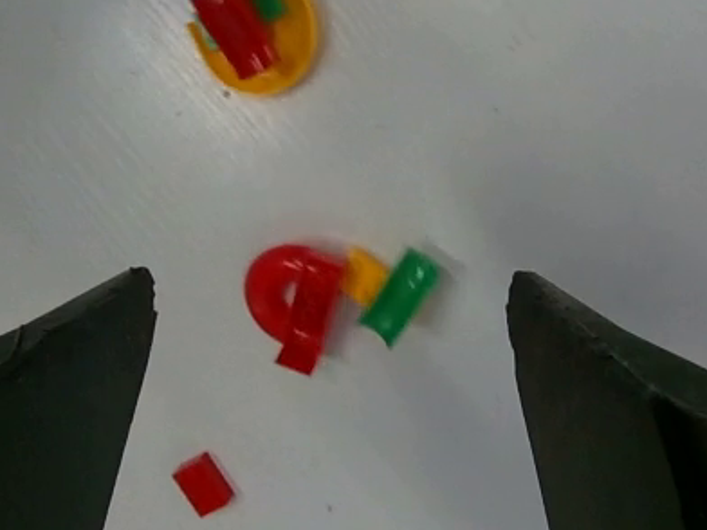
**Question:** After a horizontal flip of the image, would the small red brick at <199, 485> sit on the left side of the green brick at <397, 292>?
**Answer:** No

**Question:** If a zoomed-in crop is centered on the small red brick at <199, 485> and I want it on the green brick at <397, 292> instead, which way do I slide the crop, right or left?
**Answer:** Right

